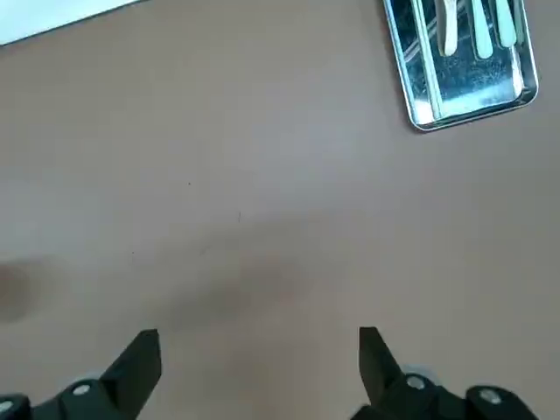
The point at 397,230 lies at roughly 54.9 centimeters from the camera.
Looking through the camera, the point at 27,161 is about 55.3 centimeters away.
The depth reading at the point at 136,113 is 54.3 centimeters.
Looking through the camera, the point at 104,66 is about 53.7 centimeters away.
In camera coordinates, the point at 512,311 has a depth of 55.7 centimeters.
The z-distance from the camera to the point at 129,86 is 53.9 centimeters.
